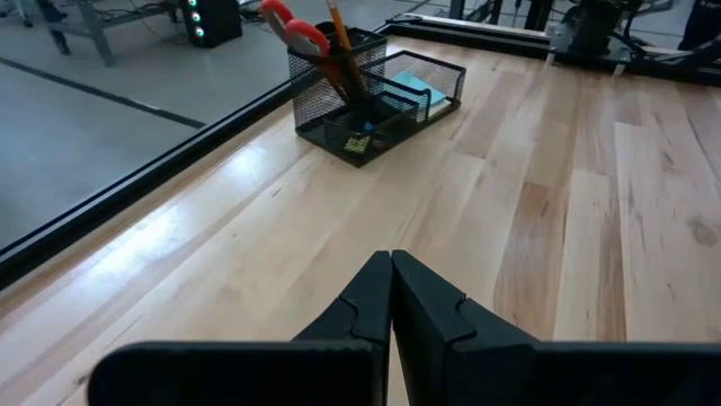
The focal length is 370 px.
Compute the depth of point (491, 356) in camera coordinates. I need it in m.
0.044 metres.
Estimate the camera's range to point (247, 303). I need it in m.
0.259 metres.
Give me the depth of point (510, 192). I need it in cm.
36.0 centimetres.
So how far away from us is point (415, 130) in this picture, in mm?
436 millimetres.
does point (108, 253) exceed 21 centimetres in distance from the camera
Yes.
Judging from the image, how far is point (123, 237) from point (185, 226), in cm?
4.9 centimetres.
